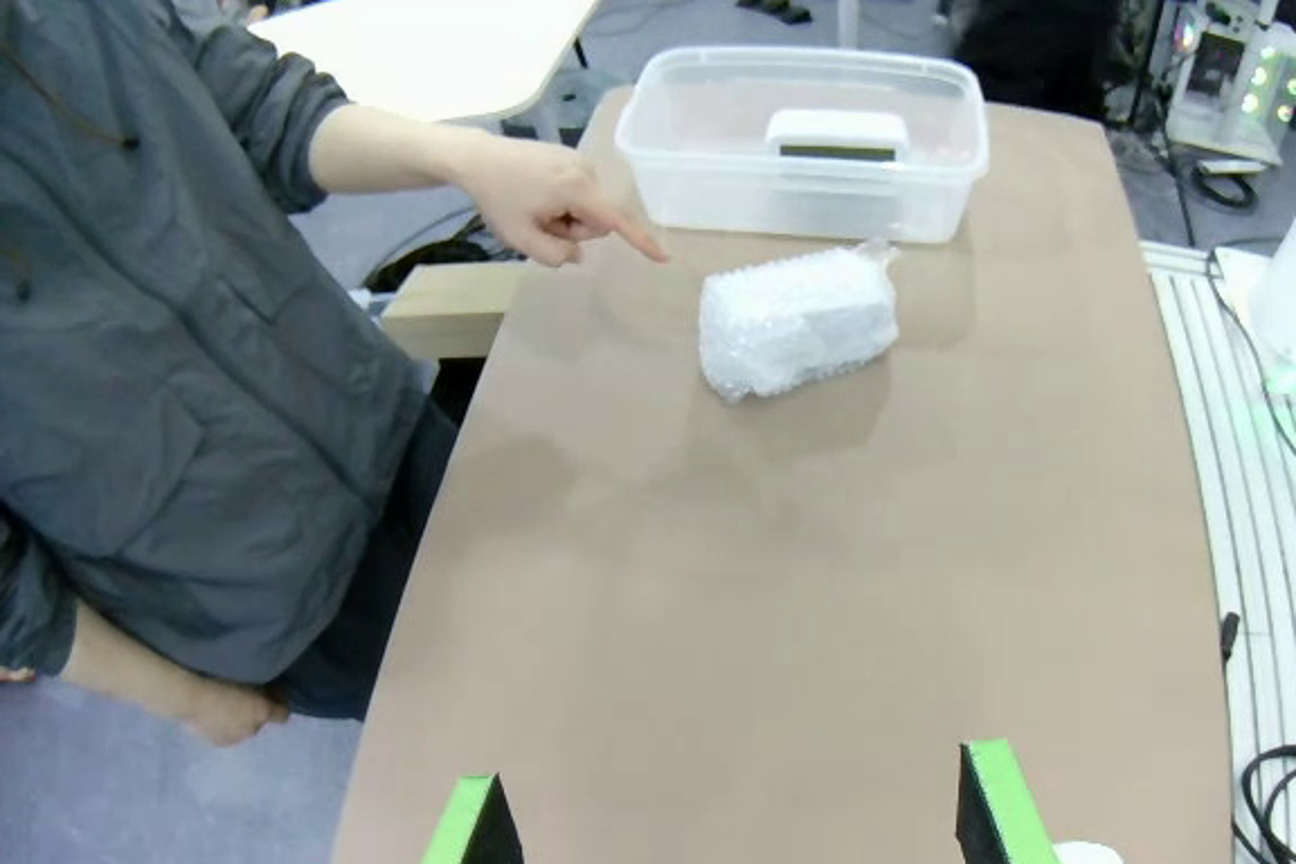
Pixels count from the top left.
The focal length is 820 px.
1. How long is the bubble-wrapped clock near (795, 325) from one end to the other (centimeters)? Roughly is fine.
15 cm
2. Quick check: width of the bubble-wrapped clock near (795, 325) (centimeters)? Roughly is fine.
10 cm
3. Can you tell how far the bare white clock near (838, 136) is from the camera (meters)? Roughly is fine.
0.69 m
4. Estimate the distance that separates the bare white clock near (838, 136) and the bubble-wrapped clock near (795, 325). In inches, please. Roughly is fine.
10 in
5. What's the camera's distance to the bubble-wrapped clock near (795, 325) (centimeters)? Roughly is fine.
58 cm
